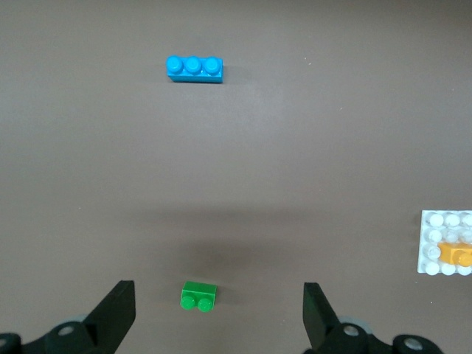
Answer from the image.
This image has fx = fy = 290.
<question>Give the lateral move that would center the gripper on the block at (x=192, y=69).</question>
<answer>Roughly 2.6 inches left for the block at (x=192, y=69).</answer>
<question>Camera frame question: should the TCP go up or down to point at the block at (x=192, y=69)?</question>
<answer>Camera frame says up.</answer>
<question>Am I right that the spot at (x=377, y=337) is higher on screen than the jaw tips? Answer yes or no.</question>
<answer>No.</answer>
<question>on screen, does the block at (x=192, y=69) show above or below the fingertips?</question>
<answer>In the photo, the block at (x=192, y=69) is above the fingertips.</answer>
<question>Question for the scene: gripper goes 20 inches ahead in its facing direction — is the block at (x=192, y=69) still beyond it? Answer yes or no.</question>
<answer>No.</answer>
